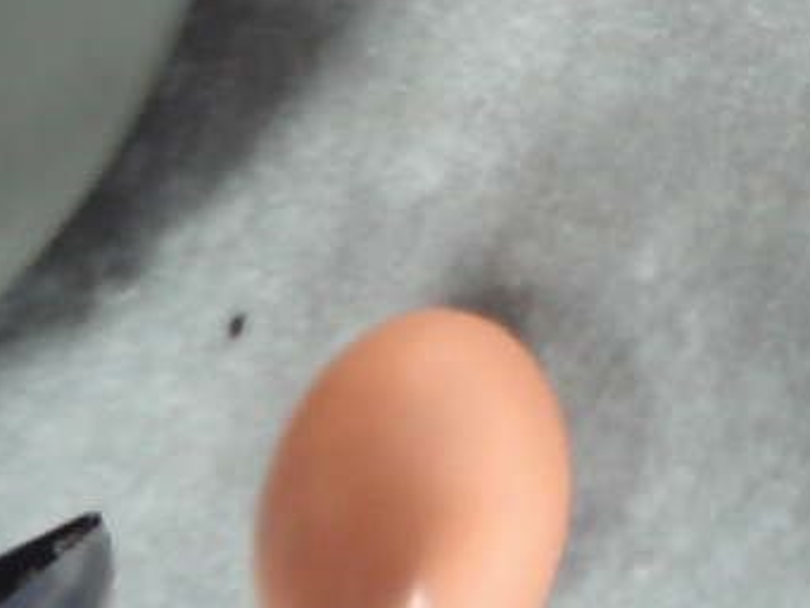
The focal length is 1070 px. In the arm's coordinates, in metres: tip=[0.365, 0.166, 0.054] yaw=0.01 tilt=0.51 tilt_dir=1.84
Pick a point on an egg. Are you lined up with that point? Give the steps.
Egg: at (414, 521)
Spot straight below the gripper: (506, 542)
Error right in the picture ~ -0.012 m
Error up in the picture ~ 0.002 m
Picture right, in the arm's axes = (cos(yaw), sin(yaw)) = (cos(0.01), sin(0.01)) = (1.000, 0.010)
Picture up, in the arm's axes = (-sin(yaw), cos(yaw)) = (-0.010, 1.000)
Move = error right * picture right + error up * picture up = -0.012 * (1.000, 0.010) + 0.002 * (-0.010, 1.000) = (-0.012, 0.002) m
New position = tip + move = (0.365, 0.166) + (-0.012, 0.002) = (0.353, 0.168) m
Distance to move = sqrt((-0.012)**2 + 0.002**2) = 0.012 m
Lined up (within 0.02 m)? 0.012 < 0.02, so yes
